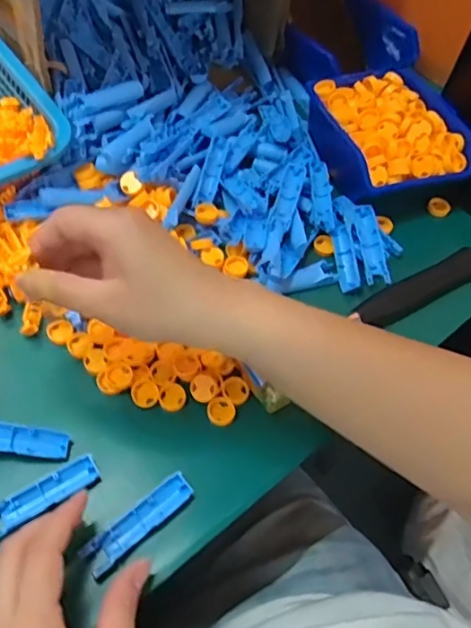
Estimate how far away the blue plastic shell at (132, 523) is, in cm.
35.9
